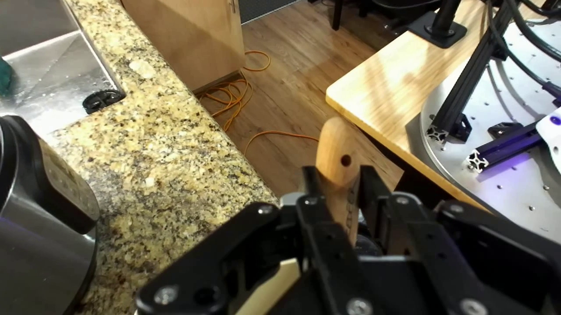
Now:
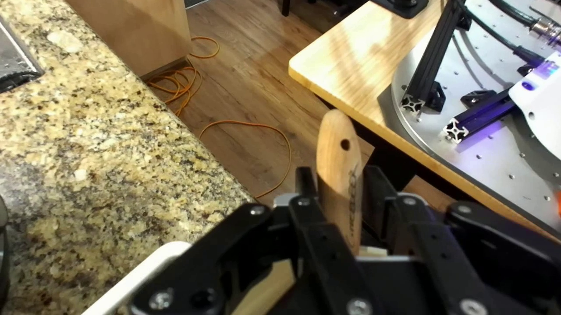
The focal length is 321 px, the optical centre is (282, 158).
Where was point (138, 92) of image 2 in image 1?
[197, 114]
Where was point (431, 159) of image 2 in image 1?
[452, 186]
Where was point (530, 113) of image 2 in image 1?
[555, 148]
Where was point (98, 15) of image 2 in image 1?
[166, 34]
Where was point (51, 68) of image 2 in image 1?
[131, 92]
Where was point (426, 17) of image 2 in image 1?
[463, 46]
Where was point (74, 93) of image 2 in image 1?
[148, 113]
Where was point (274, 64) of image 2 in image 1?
[322, 77]
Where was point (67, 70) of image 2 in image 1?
[143, 94]
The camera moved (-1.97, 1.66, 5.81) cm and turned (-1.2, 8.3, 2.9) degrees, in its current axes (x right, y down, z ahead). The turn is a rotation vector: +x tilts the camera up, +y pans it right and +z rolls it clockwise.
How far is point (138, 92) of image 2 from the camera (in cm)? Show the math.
Same point in image 1: (197, 114)
Lens distortion: small
Corrected for the turn = (197, 114) rotated by (1.2, -8.3, -2.9) degrees = (142, 110)
Shift in y = 110 − 92 = 18 px
Pixels from centre = 110 − 158 = -48 px
Depth = (focal length × move down − pixels from centre × move ahead) ÷ shift = (321 × 1.66 − (-48) × 5.81) ÷ 18 = (532.86 − (-278.88)) ÷ 18 = 811.74 ÷ 18 = 45.1 cm
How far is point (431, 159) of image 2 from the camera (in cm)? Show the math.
Same point in image 1: (452, 186)
Lens distortion: small
Corrected for the turn = (452, 186) rotated by (1.2, -8.3, -2.9) degrees = (397, 171)
Shift in x = 397 − 431 = -34 px
Pixels from centre = 397 − 282 = 115 px
Depth = (focal length × move right − pixels from centre × move ahead) ÷ shift = (321 × (-1.97) − 115 × 5.81) ÷ (-34) = (-632.37 − 668.15) ÷ (-34) = -1300.52 ÷ (-34) = 38.3 cm
